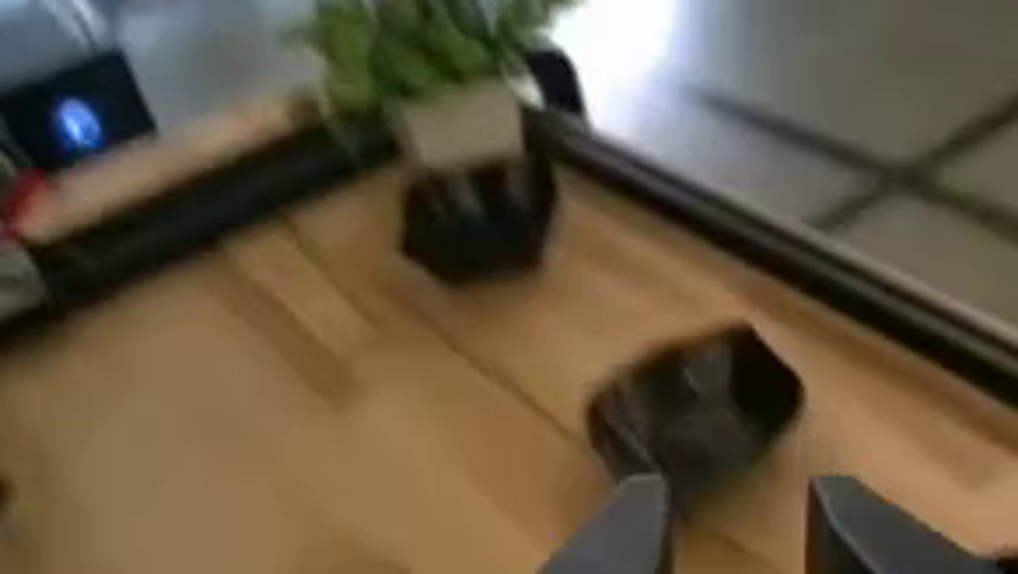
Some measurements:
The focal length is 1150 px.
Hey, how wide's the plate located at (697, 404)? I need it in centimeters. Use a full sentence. The span of the plate located at (697, 404) from edge to edge is 8.5 centimeters.
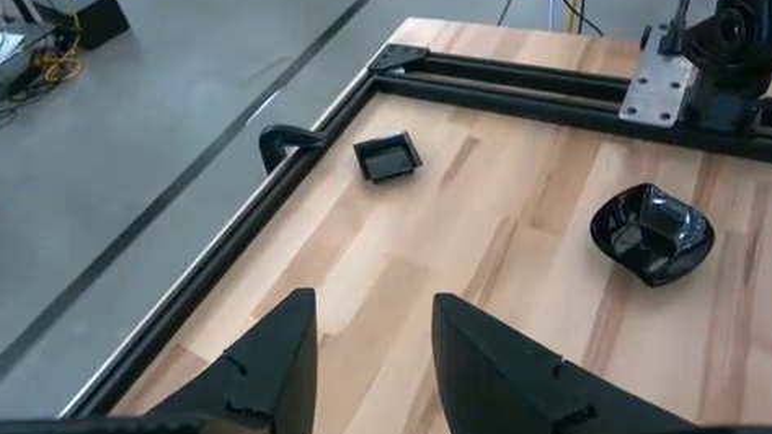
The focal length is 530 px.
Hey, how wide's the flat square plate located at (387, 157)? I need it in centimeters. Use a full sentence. The span of the flat square plate located at (387, 157) from edge to edge is 6.1 centimeters.
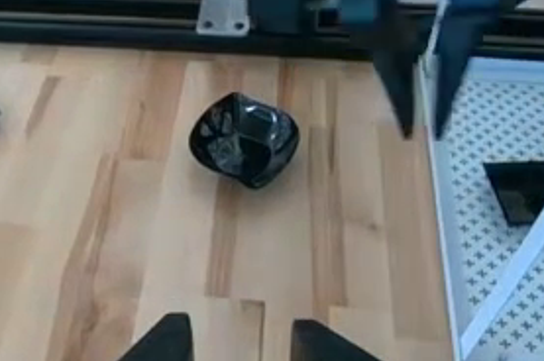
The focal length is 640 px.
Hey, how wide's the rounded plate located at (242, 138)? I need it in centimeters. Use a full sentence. The span of the rounded plate located at (242, 138) from edge to edge is 8.3 centimeters.
